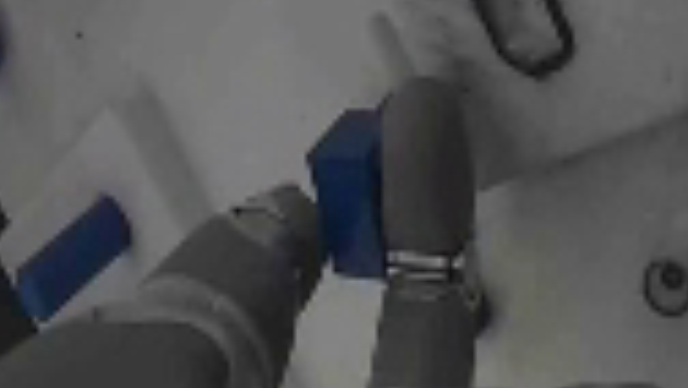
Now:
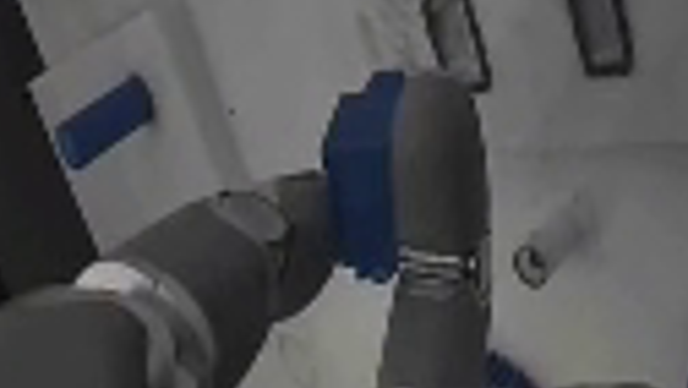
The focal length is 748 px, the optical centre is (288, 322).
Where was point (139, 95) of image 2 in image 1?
[111, 219]
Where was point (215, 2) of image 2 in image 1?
[188, 78]
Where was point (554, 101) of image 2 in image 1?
[670, 41]
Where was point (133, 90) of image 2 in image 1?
[104, 214]
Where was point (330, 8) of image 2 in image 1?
[334, 23]
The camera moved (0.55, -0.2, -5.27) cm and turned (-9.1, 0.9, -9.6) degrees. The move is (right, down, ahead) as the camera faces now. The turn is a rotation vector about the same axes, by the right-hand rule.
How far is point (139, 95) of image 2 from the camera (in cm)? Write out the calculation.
In image 1: (111, 219)
Lens distortion: too large to triangulate
Depth ~ 26.8 cm
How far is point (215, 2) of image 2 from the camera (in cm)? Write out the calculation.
In image 1: (188, 78)
Lens distortion: too large to triangulate
Depth ~ 23.5 cm
